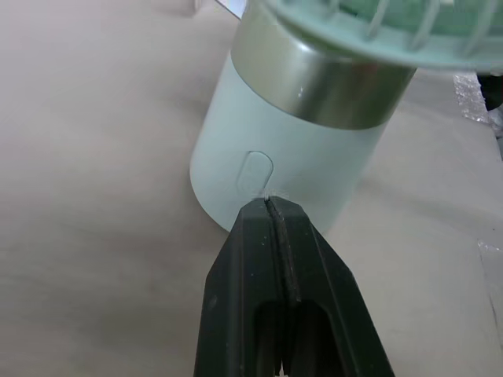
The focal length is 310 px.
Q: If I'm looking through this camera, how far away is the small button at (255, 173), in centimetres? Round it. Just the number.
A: 11
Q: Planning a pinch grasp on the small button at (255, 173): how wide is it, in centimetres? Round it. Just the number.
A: 1
